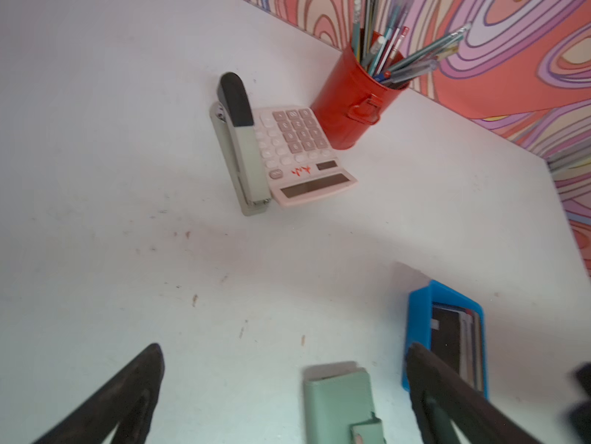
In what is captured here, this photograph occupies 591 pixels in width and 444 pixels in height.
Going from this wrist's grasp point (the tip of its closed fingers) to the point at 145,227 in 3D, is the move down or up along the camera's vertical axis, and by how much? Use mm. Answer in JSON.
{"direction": "up", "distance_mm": 45}

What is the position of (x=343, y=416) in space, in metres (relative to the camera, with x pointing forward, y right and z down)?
(0.255, 0.047, 0.183)

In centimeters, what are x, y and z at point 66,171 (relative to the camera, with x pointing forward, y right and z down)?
(23.4, -22.7, -4.7)

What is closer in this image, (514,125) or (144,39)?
(144,39)

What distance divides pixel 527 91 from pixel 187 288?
30.18 inches

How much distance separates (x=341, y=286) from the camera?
0.313 meters

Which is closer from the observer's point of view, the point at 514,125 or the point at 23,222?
the point at 23,222

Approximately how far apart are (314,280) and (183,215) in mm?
167

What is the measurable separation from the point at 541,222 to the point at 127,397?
0.760 meters

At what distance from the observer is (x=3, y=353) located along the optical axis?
0.180 m

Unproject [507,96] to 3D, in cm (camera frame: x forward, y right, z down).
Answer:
(57.4, 47.4, -26.4)

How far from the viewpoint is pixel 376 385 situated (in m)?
0.289

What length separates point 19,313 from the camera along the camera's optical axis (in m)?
0.190

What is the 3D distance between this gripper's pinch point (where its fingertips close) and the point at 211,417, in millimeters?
180

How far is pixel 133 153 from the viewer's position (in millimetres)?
265

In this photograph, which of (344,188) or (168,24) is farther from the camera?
(168,24)

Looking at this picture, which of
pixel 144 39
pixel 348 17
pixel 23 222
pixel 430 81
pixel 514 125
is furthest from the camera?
pixel 514 125

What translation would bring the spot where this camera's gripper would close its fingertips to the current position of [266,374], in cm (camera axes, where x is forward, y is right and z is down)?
(15.2, -2.5, 9.2)

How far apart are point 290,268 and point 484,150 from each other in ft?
1.800

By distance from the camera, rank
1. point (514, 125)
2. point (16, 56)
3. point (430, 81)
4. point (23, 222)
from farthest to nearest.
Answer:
point (514, 125) > point (430, 81) > point (16, 56) > point (23, 222)

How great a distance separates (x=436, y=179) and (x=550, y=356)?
32.0cm

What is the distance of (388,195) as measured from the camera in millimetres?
402

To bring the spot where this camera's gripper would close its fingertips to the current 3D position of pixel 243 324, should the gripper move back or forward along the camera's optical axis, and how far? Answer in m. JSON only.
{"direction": "forward", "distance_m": 0.159}

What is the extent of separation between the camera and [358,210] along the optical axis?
0.367m

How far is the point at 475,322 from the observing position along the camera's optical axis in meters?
0.323

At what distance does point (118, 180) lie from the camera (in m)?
0.250

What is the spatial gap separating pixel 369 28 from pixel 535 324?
51.1 cm
